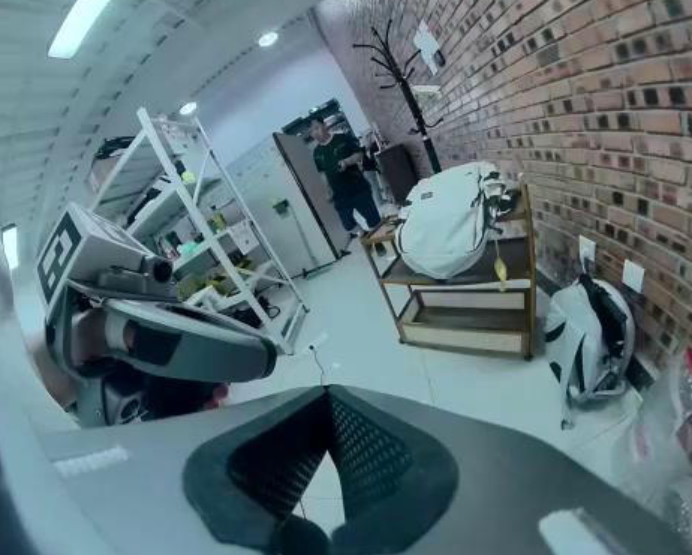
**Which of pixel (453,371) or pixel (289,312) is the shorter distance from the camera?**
pixel (453,371)

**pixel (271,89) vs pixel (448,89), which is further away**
pixel (271,89)

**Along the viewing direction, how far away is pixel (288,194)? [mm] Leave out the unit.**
2671

